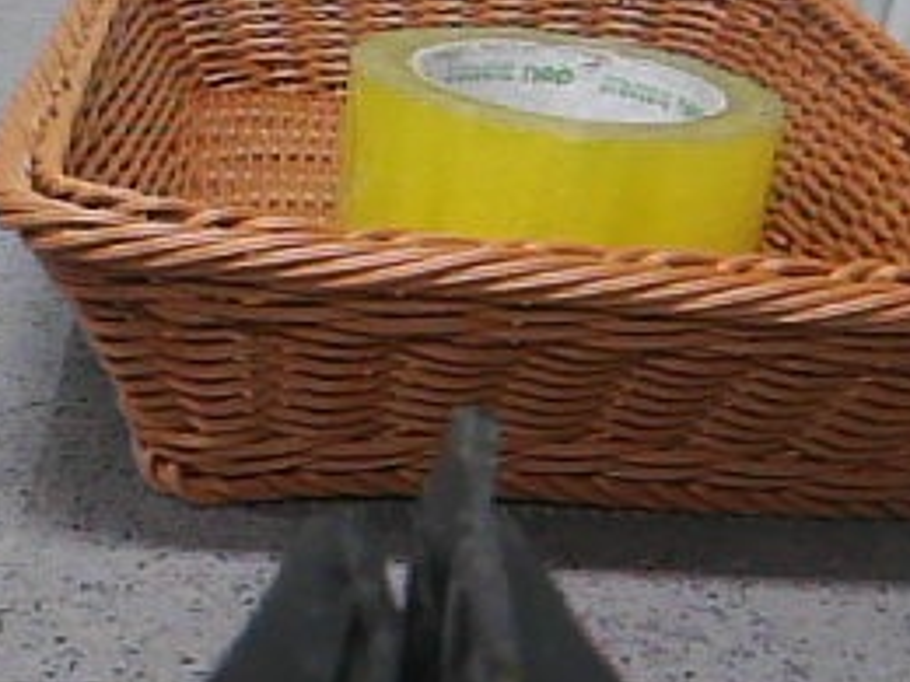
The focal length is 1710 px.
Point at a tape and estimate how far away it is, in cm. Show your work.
Pixel: (498, 134)
Edges: (348, 123), (774, 150)
Apparent size = sqrt((774 - 348)^2 + (150 - 123)^2) = 427 px
Actual size ≈ 10.3 cm
Distance = focal length * actual size / apparent size = 1710 * 10.3 / 427 = 41.2 cm
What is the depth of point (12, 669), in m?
0.283
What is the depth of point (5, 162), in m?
0.314
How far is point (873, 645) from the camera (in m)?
0.319
